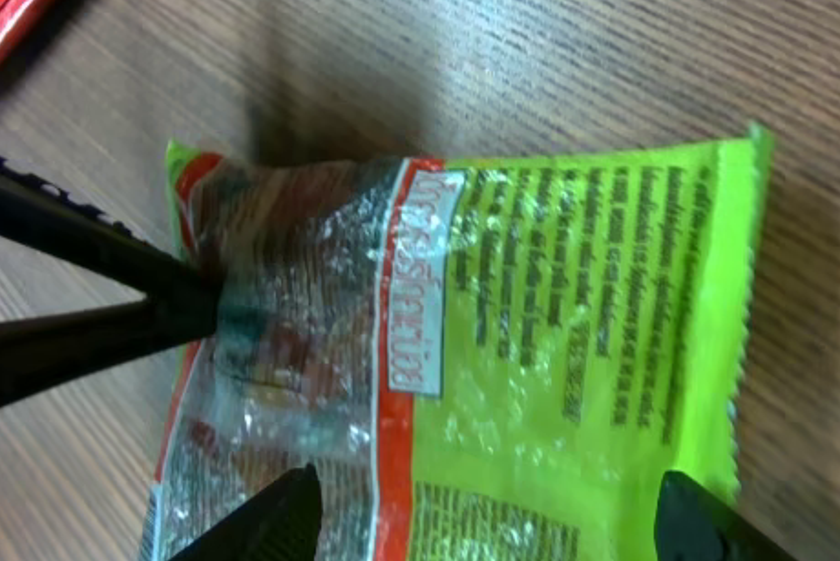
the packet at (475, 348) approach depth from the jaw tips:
32 mm
